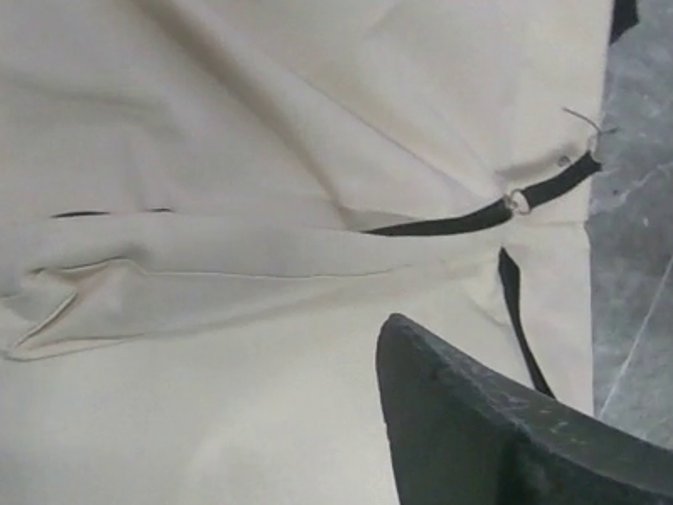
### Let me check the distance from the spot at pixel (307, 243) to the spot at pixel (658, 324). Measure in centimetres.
That's roughly 31.8 centimetres.

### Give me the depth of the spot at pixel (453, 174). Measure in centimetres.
30.2 centimetres or so.

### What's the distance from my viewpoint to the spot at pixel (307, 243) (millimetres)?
Around 249 millimetres.

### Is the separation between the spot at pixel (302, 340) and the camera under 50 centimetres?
yes

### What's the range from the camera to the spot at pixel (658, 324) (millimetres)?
I'd say 487 millimetres.

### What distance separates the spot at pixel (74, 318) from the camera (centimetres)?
Depth: 20.7 centimetres.

